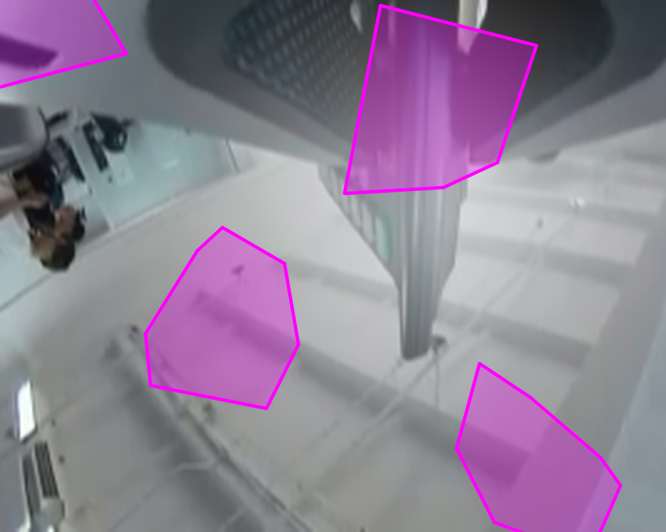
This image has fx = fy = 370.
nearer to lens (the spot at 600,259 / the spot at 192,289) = The spot at 600,259.
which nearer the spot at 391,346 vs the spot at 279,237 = The spot at 391,346.
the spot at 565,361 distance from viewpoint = 9.7 ft.
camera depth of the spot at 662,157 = 17.8 ft.
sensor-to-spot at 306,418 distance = 10.8 ft.
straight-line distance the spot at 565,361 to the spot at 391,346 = 5.9 ft.
